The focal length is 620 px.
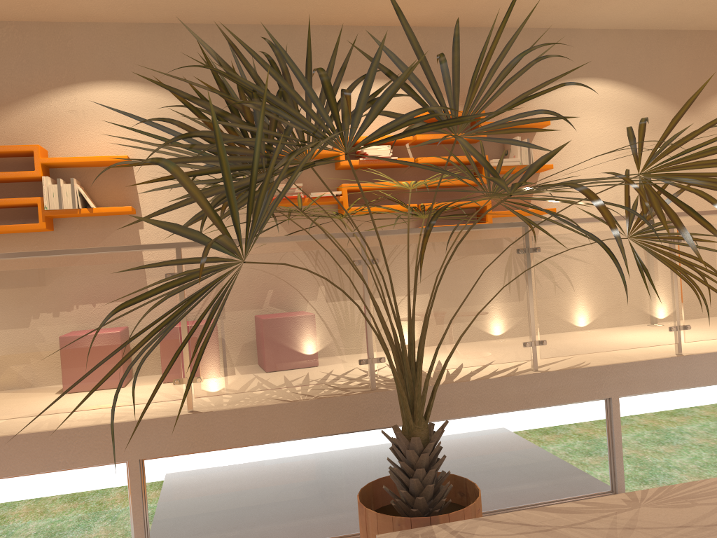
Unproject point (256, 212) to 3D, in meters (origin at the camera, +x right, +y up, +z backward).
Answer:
(-0.27, 0.15, -1.66)

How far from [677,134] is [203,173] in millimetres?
1953

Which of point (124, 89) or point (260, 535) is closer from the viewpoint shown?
point (260, 535)

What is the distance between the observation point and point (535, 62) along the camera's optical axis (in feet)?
7.51

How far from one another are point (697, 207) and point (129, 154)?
4859 millimetres

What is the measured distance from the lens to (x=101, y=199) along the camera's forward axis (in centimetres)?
452

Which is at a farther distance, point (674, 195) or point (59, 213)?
point (59, 213)

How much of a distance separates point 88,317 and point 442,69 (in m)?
2.15

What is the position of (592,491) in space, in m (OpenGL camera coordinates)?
(1.42, -1.35, -3.78)

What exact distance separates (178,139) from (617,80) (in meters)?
4.52

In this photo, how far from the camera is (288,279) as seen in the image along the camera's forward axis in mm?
3380

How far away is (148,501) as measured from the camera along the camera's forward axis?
10.6 feet

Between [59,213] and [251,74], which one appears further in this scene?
[59,213]

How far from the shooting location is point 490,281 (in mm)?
3635

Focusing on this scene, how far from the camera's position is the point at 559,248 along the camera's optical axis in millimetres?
3733

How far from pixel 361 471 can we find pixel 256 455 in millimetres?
594

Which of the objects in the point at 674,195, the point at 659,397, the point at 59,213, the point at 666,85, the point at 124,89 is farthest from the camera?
the point at 666,85

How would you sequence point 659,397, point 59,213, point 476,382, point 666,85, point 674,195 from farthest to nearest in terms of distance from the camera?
1. point 666,85
2. point 59,213
3. point 659,397
4. point 476,382
5. point 674,195

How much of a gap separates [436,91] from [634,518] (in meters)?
1.83

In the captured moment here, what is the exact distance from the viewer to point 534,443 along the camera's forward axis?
3.70 m

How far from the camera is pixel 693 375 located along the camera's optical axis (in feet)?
12.8

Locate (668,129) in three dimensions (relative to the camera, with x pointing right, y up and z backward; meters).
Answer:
(1.22, 0.55, -2.44)

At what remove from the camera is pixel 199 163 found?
4668 millimetres
